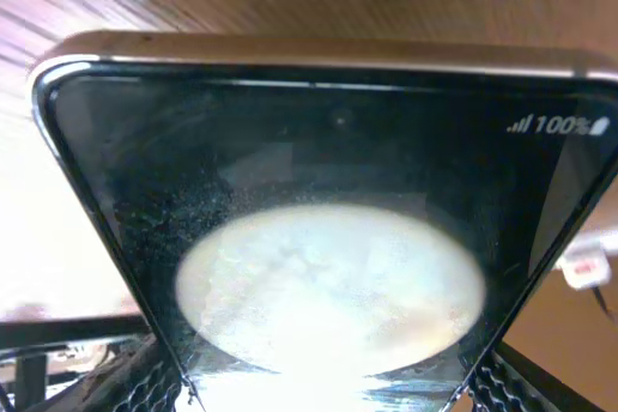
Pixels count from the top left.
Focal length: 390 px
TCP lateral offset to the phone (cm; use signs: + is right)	+0.2
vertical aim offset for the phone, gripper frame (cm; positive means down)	-5.1
